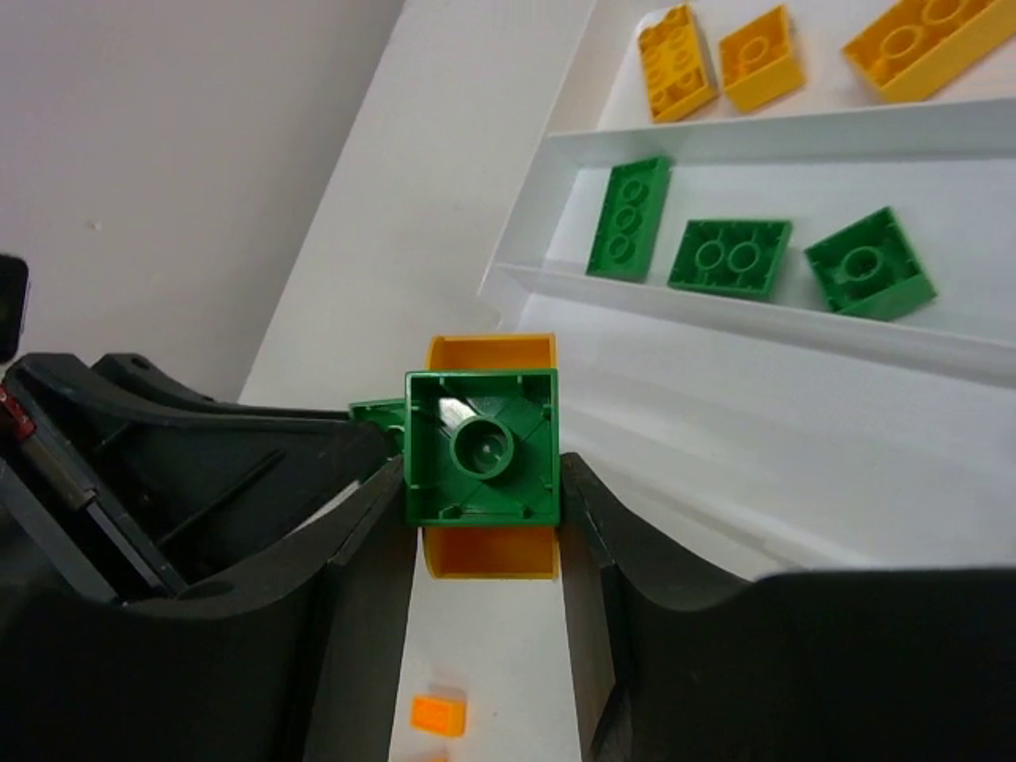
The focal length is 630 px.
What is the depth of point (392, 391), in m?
0.450
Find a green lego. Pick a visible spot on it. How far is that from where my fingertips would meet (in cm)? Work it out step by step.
Where the fingertips would meet: pixel (488, 466), depth ≈ 14.9 cm
Green lego: pixel (481, 427), depth ≈ 13.0 cm
Forward = object depth - fingertip depth = 13.0 - 14.9 = -1.9 cm
Right of the fingertips ≈ -0.1 cm
Down from the fingertips ≈ -1.0 cm
Total distance = sqrt(forward^2 + right^2 + down^2) = sqrt((-1.9)^2 + (-0.1)^2 + (-1.0)^2) = 2.1 cm
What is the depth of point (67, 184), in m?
0.563
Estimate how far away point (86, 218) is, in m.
0.579
